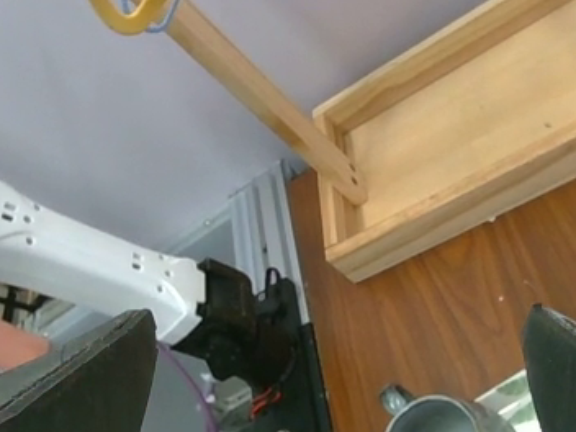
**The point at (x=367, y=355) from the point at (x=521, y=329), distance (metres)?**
0.15 metres

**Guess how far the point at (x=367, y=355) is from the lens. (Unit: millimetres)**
613 millimetres

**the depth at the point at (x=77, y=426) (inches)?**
4 inches

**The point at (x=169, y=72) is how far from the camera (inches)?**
30 inches

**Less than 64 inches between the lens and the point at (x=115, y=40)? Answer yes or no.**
Yes

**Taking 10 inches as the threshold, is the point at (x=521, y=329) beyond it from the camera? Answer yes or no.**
Yes

